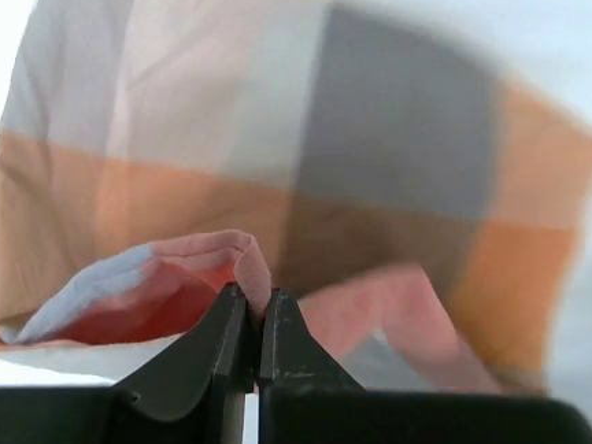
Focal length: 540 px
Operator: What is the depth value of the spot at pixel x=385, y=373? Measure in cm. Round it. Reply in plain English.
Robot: The camera is 28 centimetres from the spot at pixel x=385, y=373.
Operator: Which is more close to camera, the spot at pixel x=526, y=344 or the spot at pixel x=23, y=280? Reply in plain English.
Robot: the spot at pixel x=23, y=280
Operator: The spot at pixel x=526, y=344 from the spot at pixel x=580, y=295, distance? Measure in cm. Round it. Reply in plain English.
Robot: About 6 centimetres, straight-line.
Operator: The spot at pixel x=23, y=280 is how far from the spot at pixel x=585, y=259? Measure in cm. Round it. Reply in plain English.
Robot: Close to 36 centimetres.
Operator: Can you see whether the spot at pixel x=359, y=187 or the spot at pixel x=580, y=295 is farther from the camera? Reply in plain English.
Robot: The spot at pixel x=580, y=295 sits farther back.
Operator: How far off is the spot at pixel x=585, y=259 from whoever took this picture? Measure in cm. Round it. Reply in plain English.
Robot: The depth is 38 centimetres.
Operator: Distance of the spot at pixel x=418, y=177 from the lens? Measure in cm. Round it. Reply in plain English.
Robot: Approximately 32 centimetres.
